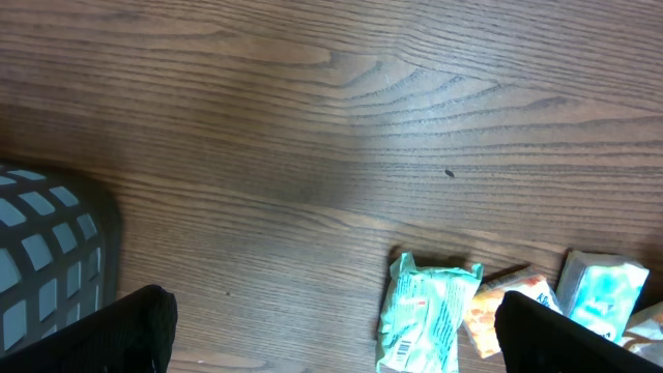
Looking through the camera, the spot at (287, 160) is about 27 centimetres away.
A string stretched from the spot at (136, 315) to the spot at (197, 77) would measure 22 centimetres.
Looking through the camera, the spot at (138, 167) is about 28 centimetres away.
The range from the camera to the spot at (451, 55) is 25 centimetres.
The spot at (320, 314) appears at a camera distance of 31 centimetres.
